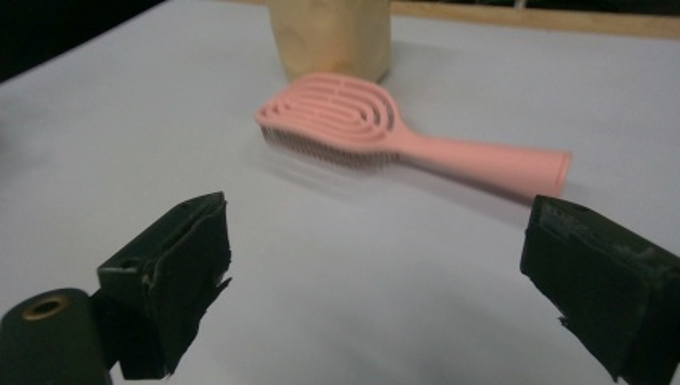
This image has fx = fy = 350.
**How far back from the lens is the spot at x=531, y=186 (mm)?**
The depth is 198 mm.

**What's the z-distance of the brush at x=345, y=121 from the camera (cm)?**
Its depth is about 24.7 cm.

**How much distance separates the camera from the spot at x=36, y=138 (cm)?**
About 35.8 cm.

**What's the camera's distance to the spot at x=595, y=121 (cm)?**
It's 25.4 cm away.

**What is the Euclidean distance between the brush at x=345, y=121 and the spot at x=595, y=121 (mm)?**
Approximately 184 mm.

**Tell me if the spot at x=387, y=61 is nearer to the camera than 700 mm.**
yes

